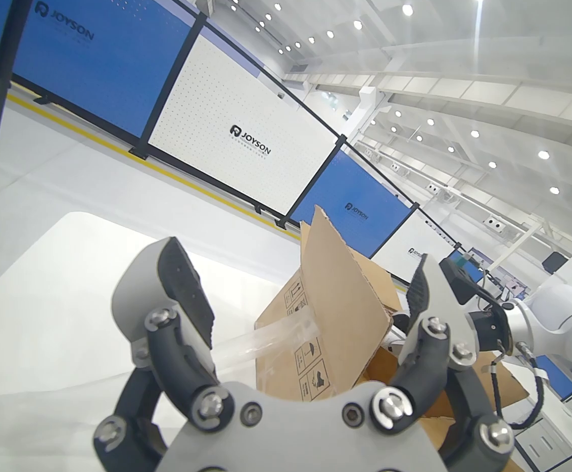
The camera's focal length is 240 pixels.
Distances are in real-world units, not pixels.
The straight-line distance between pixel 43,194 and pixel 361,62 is one thousand one hundred centimetres.
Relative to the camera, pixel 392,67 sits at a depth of eight hundred fifty-nine centimetres.
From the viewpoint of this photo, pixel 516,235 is six hundred seventy-seven centimetres away.
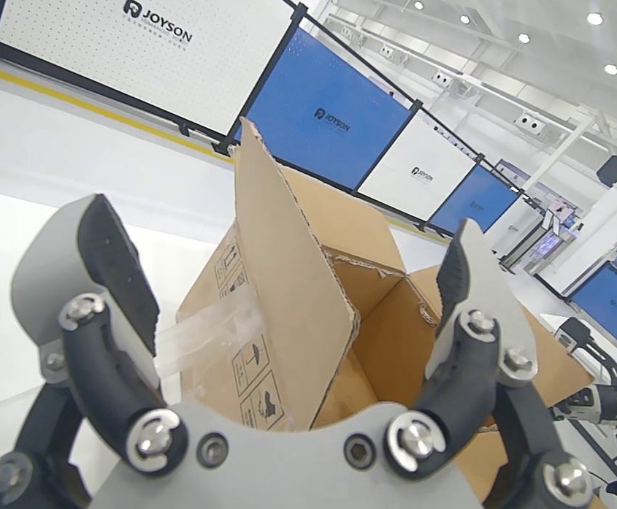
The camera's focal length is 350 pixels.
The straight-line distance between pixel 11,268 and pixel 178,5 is two hundred five centimetres.
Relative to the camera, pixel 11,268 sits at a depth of thirty-five centimetres.
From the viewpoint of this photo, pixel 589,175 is seven hundred sixteen centimetres away.
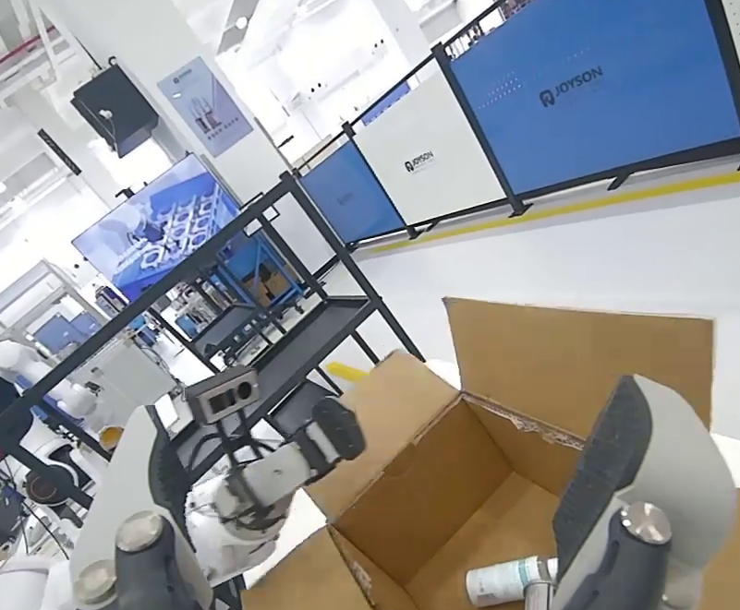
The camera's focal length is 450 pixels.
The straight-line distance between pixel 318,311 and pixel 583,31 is two hundred centimetres.
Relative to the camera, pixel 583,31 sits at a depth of two hundred twenty-two centimetres.
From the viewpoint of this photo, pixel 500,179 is three hundred twenty-one centimetres away.
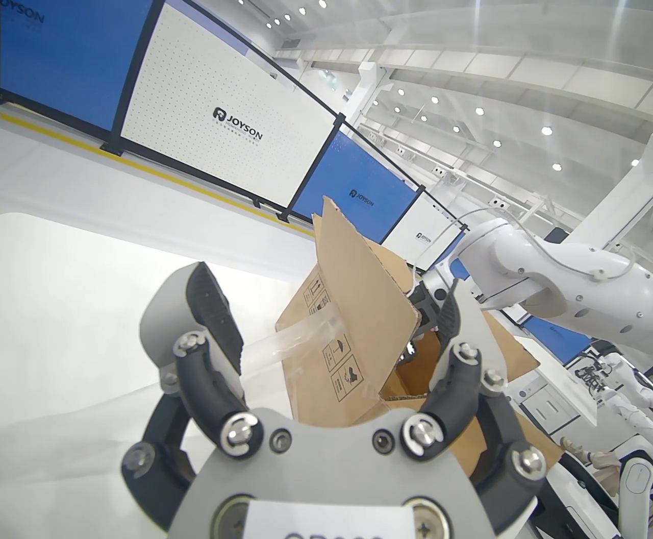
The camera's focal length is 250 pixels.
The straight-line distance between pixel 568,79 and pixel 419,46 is four hundred fifty-two centimetres.
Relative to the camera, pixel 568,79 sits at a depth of five hundred nineteen centimetres.
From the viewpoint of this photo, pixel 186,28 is one hundred forty-five centimetres away.
